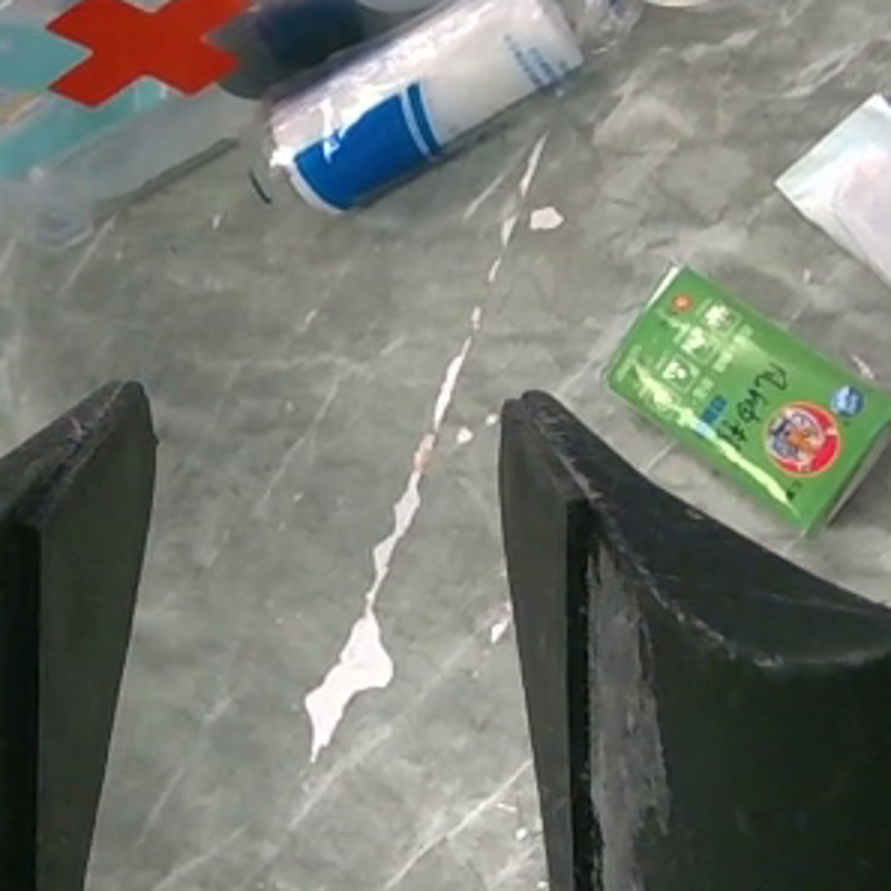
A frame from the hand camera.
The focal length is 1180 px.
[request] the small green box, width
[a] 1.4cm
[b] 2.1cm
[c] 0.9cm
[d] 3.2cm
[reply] [d]
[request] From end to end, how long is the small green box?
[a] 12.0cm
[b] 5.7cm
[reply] [b]
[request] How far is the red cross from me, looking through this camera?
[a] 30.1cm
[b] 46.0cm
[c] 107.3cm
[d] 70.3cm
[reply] [a]
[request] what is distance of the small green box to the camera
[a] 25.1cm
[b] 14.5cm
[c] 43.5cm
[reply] [a]
